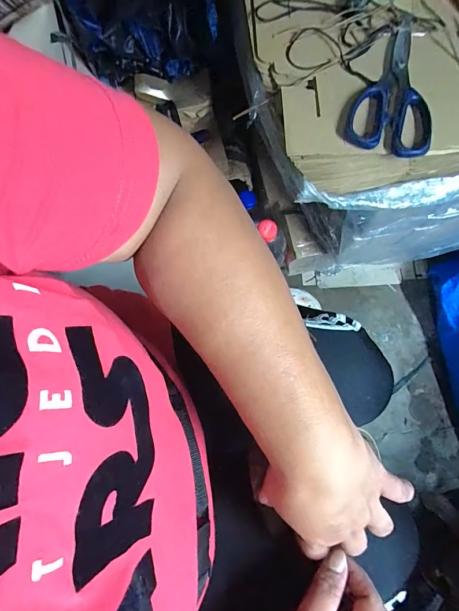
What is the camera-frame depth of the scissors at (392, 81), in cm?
36.5
